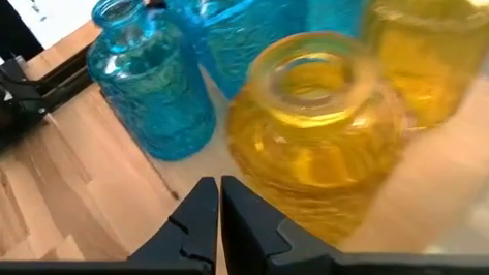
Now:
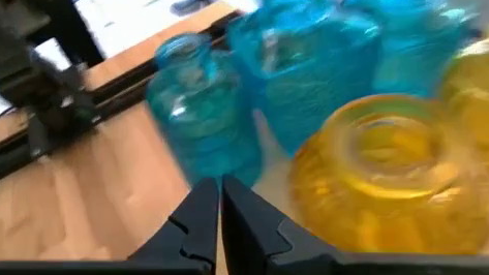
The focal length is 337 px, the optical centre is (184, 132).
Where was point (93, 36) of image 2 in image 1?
[28, 31]
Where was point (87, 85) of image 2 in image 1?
[29, 77]
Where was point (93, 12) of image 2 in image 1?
[25, 7]
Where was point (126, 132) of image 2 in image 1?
[77, 119]
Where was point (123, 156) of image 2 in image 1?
[77, 143]
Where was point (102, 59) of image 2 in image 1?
[41, 50]
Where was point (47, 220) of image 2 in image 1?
[5, 220]
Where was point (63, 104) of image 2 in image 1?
[5, 98]
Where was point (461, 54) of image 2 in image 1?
out of view
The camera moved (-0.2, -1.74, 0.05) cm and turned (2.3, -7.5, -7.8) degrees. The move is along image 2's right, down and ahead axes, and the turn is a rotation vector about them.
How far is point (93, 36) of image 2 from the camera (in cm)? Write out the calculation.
Same point in image 1: (28, 31)
Lens distortion: small
With the camera's turn undone = (28, 31) rotated by (-2.3, 7.5, 7.8) degrees = (93, 34)
Shift in y = 34 - 36 = -2 px, too small to triangulate
Estimated depth: about 91.6 cm
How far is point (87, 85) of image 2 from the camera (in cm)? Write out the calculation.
Same point in image 1: (29, 77)
Lens distortion: small
With the camera's turn undone = (29, 77) rotated by (-2.3, 7.5, 7.8) degrees = (88, 77)
Shift in y = 77 - 85 = -8 px, too small to triangulate
Estimated depth: about 66.7 cm
